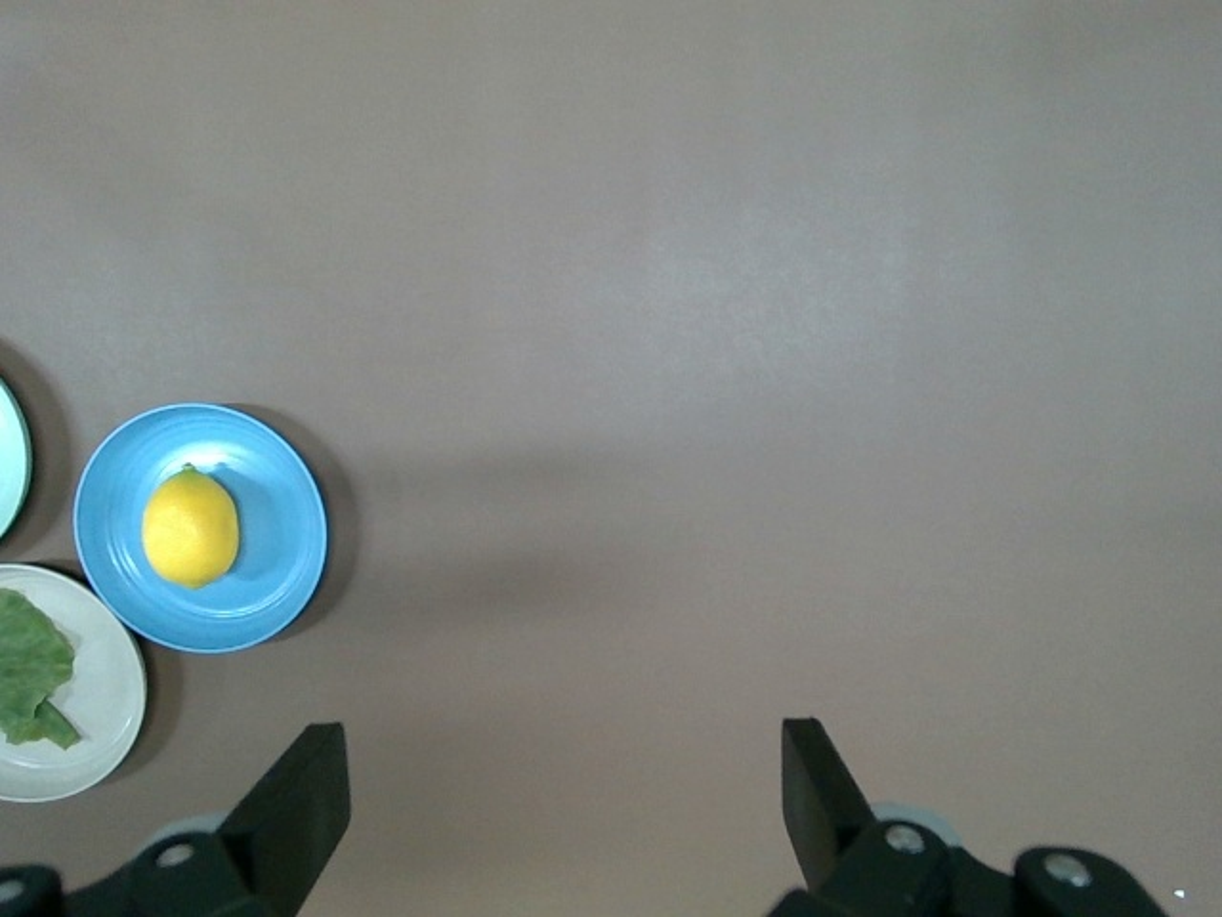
**Question:** If you scatter-plot the objects' pixel coordinates on matplotlib's default y-up axes without inverting them, which of the lemon or the lettuce is plotted higher?
**Answer:** the lettuce

**Question:** Would cropping away the left half of this picture keep the lemon in view?
**Answer:** no

**Question:** If the image is revealed gradually from the bottom up, which of the lemon or the lettuce appears last?
**Answer:** the lemon

